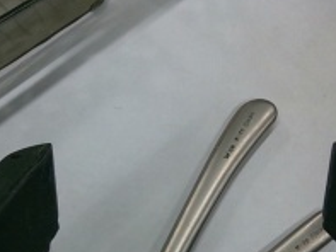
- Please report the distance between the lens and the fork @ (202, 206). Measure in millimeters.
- 168 millimeters
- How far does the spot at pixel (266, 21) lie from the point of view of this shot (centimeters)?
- 21.6 centimeters
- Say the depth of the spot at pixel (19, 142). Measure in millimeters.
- 173 millimeters
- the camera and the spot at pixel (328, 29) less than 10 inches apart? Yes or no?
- yes
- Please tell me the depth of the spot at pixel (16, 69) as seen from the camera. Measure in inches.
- 7.4 inches
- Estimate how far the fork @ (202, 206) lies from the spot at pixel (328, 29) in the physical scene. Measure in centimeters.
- 13.1 centimeters
